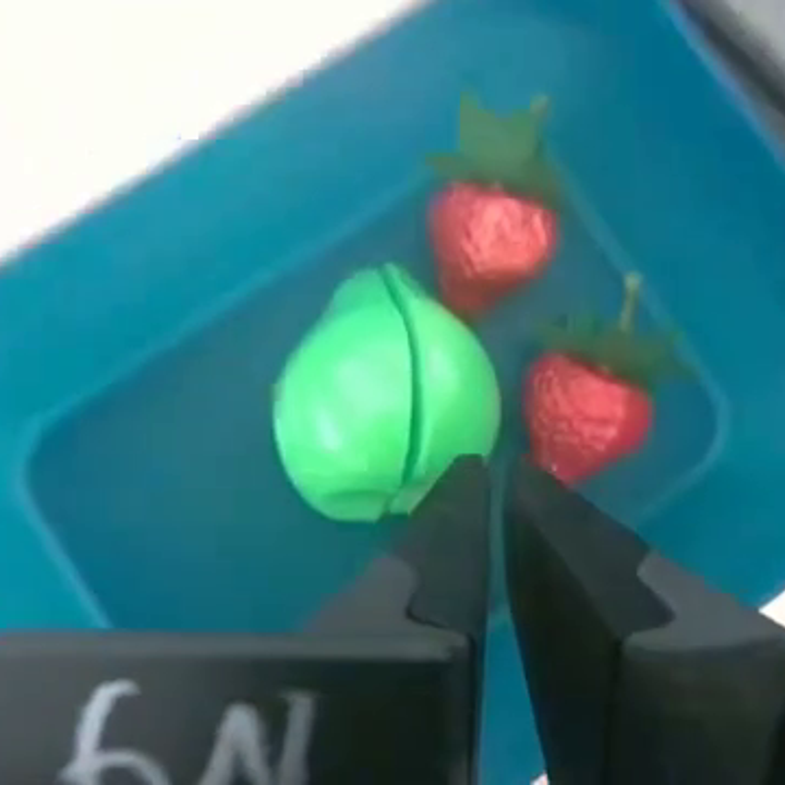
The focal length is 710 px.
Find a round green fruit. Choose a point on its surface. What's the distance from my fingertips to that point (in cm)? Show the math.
Where the fingertips would meet: at (490, 508), depth: about 10.9 cm
Round green fruit: at (384, 421), depth: about 14.5 cm
Ahead = object depth - fingertip depth = 14.5 - 10.9 = 3.6 cm
Right of the fingertips: about -1.8 cm
Down from the fingertips: about -1.2 cm
Straight-line distance = sqrt(ahead^2 + right^2 + down^2) = sqrt(3.6^2 + (-1.8)^2 + (-1.2)^2) = 4.2 cm
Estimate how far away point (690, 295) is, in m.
0.179
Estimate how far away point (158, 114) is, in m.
0.199
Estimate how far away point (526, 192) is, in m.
0.175
